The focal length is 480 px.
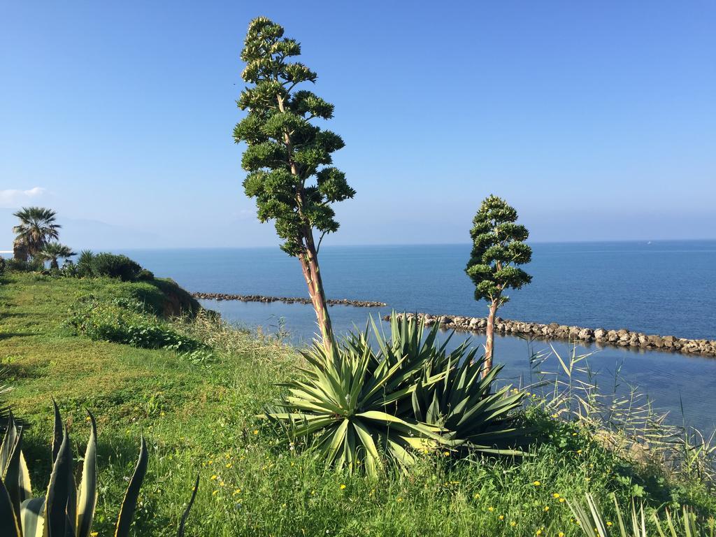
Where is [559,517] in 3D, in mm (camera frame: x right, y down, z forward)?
(1616, 1991, 3830)

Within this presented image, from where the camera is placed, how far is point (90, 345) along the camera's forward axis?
38.8 ft

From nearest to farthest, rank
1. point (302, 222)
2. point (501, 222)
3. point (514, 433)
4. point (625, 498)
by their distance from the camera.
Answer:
point (625, 498) → point (514, 433) → point (302, 222) → point (501, 222)

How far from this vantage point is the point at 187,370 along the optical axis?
1023 cm

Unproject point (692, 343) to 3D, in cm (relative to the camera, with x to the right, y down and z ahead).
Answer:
(1979, 445, 2828)

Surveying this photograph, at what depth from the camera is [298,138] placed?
1085cm

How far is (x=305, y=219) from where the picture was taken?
10414 millimetres

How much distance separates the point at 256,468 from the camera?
4297 mm

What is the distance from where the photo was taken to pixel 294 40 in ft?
35.8

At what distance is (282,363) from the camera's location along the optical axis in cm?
998

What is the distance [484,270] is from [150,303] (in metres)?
14.2

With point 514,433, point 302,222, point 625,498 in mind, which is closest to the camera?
point 625,498

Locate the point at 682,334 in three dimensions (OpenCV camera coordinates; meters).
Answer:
(22.74, 4.63, 33.47)

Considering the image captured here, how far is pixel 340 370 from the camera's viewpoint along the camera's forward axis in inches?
212

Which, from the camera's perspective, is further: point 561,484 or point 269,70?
point 269,70

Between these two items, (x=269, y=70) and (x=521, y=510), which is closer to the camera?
(x=521, y=510)

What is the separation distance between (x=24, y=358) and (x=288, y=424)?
787 centimetres

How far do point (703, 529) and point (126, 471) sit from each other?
4.80m

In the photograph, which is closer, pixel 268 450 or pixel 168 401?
pixel 268 450

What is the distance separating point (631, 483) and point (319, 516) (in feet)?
11.5

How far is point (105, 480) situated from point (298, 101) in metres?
8.94

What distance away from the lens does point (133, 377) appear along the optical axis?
9164mm

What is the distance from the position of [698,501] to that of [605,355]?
24.4m
